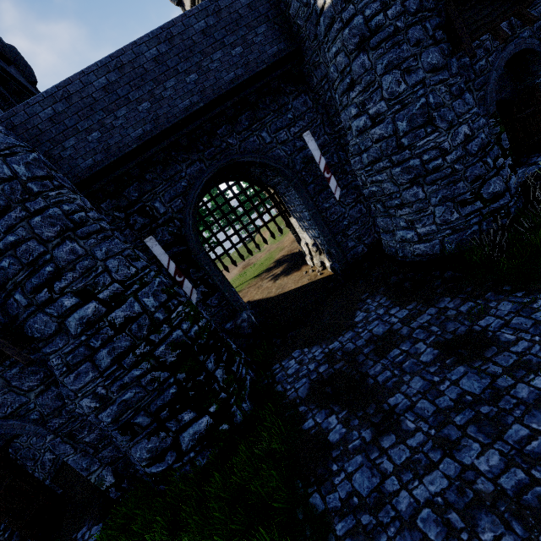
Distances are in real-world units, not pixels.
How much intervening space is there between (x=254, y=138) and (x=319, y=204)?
3714 millimetres

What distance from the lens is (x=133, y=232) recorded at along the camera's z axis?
32.5ft

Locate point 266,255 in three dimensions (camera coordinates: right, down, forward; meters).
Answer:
(-0.38, -1.48, 27.06)

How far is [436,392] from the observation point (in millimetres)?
5473

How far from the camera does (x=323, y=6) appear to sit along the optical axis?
796 centimetres

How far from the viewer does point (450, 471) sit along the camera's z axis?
4.32m

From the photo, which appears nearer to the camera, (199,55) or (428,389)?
(428,389)

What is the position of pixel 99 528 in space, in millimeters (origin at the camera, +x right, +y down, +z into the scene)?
(-4682, 7063, 7398)

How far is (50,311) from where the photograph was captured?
629 centimetres

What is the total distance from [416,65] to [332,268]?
793 cm

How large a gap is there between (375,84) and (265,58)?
426 cm

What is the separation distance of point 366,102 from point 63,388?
453 inches

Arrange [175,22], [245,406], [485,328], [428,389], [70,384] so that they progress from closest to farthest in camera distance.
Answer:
[428,389], [485,328], [70,384], [245,406], [175,22]

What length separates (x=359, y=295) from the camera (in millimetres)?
10172

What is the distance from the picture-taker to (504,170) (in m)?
8.55

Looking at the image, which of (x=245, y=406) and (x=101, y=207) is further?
(x=101, y=207)

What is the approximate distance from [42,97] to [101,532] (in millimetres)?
12406

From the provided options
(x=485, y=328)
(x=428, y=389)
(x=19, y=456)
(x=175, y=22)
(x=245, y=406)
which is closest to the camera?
(x=428, y=389)

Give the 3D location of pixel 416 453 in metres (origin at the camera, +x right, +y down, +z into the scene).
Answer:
(2.58, 3.24, 4.79)

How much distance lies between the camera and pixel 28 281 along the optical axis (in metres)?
6.21

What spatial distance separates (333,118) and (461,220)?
614cm

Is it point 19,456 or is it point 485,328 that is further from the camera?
point 19,456

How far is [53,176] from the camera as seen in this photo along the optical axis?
6859mm
